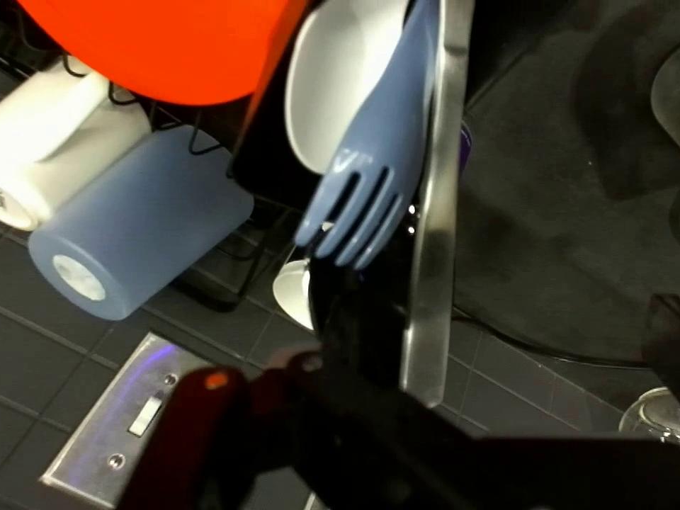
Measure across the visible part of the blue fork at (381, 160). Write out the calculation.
True size ≈ 6.9 cm
Edges: (331, 258), (436, 53)
Size in the image = √((436 - 331)² + (258 - 53)²) = 230 px
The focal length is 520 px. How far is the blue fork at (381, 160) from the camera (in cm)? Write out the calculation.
Depth = focal length · true size / size in the image = 520 · 6.9 / 230 = 15.6 cm
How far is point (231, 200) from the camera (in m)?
0.374
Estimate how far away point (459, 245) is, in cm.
45.1
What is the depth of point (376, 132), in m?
0.145
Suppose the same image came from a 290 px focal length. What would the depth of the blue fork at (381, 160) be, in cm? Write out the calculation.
Depth = focal length · true size / size in the image = 290 · 6.9 / 230 = 8.7 cm
